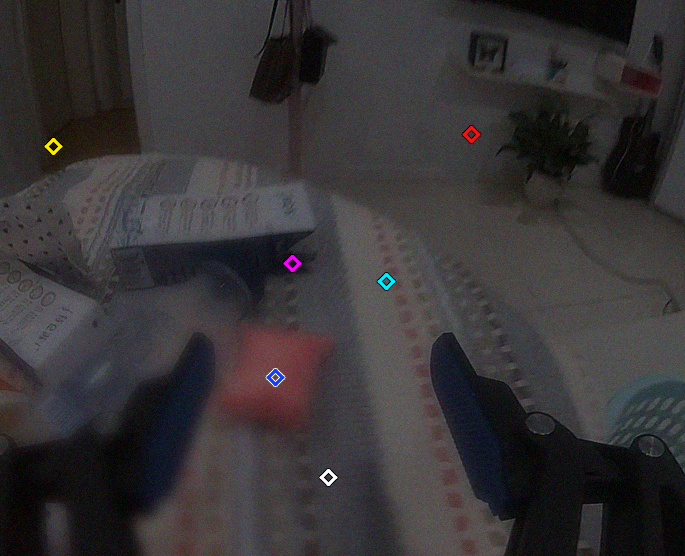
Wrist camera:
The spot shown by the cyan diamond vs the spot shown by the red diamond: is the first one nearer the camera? yes
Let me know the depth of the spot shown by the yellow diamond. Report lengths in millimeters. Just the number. 2138
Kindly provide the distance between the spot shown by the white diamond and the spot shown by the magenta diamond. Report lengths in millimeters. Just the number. 133
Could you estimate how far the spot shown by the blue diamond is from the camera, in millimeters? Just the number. 186
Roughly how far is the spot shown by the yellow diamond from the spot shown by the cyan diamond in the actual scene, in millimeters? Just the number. 2841
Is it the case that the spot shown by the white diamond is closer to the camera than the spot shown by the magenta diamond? yes
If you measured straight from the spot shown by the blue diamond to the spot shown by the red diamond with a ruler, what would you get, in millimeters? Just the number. 1877
